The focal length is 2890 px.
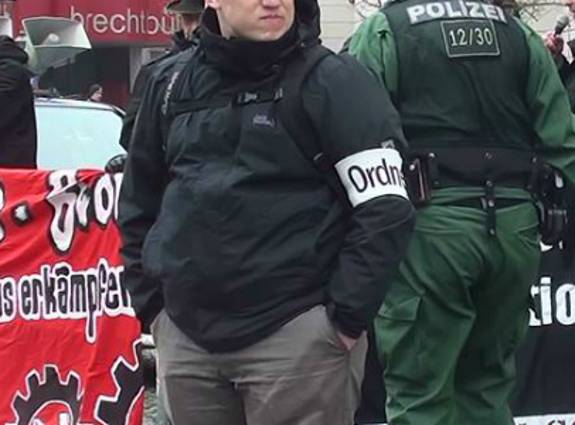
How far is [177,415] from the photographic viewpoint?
7.12 meters

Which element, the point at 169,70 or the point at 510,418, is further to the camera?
the point at 510,418

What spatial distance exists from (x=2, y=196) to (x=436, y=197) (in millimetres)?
3358

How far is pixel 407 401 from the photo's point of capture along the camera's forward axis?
8.65m

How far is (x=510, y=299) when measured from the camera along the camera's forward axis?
347 inches

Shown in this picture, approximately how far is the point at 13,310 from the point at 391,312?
3.31 meters

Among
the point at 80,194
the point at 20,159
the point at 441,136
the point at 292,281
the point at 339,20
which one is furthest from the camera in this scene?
the point at 339,20

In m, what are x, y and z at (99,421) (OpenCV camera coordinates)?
(-0.72, 0.80, 11.08)

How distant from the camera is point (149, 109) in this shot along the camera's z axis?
292 inches

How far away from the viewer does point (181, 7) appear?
1165cm

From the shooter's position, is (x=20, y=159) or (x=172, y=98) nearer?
(x=172, y=98)

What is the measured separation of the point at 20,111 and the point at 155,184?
5.49m

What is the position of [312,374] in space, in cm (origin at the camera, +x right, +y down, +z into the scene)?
(6, 38, 680)

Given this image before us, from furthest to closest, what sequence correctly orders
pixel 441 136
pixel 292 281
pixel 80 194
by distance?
pixel 80 194 → pixel 441 136 → pixel 292 281

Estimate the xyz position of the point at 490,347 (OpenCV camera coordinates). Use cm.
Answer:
(63, 42, 891)

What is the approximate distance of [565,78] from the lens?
39.3ft

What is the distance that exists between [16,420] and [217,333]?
4.89 meters

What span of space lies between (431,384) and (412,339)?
0.15m

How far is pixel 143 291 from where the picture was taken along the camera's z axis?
7277 mm

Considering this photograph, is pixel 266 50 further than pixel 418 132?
No

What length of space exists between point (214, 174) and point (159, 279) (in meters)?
0.37

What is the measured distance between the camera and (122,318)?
10.9m

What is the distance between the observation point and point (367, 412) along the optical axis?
411 inches
